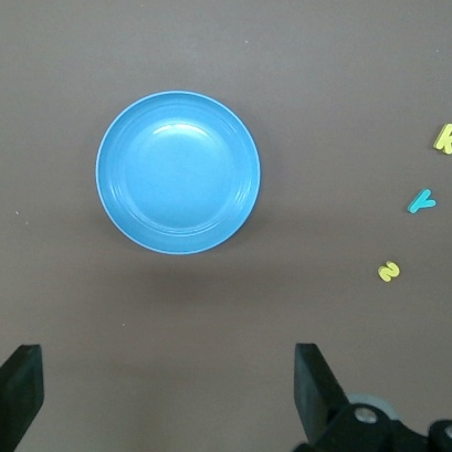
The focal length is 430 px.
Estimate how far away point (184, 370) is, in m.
0.58
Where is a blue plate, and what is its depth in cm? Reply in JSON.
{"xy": [178, 172], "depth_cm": 53.5}
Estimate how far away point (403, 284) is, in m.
0.56
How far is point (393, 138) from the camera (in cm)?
52.8
